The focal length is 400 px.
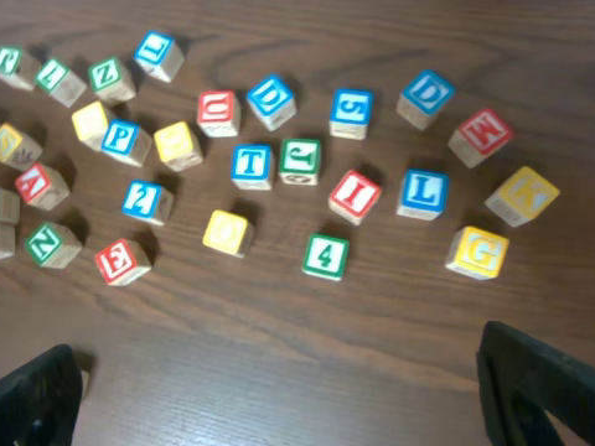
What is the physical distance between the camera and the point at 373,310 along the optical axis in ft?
1.080

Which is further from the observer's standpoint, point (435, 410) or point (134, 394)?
point (134, 394)

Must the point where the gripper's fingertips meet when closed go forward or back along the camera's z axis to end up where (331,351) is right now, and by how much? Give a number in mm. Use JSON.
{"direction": "forward", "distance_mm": 231}

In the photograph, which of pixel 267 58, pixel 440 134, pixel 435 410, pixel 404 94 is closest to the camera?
pixel 435 410

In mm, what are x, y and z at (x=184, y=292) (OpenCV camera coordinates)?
(-100, 62, 347)

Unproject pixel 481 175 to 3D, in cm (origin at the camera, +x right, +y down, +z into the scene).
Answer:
(15.1, -3.9, 34.3)

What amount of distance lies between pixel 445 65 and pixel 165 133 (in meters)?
0.256

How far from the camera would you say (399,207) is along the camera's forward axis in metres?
0.324

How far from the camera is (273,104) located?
341mm

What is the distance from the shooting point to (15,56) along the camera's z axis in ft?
1.254

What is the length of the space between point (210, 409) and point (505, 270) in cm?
26.1

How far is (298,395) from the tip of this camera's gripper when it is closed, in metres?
0.249

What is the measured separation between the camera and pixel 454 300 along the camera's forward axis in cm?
32.5

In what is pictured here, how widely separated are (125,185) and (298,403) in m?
0.250

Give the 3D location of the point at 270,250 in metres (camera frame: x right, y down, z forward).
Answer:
(-0.024, 0.024, 0.347)

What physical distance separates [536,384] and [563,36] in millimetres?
387

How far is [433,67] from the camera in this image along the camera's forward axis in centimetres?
36.7

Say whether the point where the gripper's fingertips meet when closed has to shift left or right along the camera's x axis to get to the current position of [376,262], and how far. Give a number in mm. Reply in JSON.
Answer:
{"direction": "right", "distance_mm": 72}

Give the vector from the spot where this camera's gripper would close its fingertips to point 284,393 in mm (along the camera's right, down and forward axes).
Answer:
(-3, 102, 228)

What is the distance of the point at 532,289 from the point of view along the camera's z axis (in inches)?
12.66

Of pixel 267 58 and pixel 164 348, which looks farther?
pixel 267 58

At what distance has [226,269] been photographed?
348 millimetres

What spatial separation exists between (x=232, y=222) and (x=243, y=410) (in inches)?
6.02

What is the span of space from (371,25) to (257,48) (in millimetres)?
110

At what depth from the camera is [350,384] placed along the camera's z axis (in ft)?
1.047

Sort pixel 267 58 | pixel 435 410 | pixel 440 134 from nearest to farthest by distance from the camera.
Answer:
pixel 435 410 < pixel 440 134 < pixel 267 58

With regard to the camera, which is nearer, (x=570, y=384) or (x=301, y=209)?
(x=570, y=384)
